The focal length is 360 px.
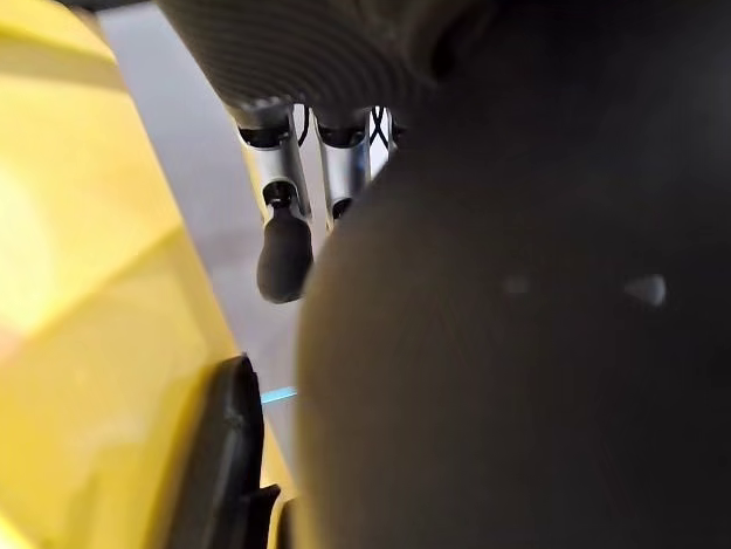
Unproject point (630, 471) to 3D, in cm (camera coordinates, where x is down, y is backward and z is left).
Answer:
(2.6, -4.6, -3.4)

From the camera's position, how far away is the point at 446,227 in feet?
0.20

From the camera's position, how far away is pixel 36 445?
0.503 feet

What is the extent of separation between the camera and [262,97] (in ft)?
0.28

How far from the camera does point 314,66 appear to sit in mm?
73

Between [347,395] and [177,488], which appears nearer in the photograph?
[347,395]

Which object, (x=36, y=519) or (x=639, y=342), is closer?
(x=639, y=342)

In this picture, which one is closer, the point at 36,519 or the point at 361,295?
the point at 361,295

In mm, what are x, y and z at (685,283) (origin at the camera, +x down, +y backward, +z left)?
(1, -49, -43)

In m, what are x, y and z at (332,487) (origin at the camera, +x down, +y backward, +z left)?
(0.038, -0.064, 0.006)

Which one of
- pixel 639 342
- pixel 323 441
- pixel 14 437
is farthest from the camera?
pixel 14 437

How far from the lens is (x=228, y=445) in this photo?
0.17 m

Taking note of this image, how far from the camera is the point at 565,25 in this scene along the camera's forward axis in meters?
0.07

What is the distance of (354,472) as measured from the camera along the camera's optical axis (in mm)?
62

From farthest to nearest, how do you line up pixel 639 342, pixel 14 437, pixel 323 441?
pixel 14 437, pixel 323 441, pixel 639 342

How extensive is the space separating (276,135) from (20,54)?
0.16 m

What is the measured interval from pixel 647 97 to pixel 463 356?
4.6 cm

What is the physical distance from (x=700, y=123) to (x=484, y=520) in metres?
0.06

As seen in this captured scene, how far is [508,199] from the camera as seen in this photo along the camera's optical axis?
57 millimetres

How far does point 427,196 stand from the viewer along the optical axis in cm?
6.5

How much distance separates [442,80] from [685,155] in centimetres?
4.4

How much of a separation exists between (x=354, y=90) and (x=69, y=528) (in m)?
0.21
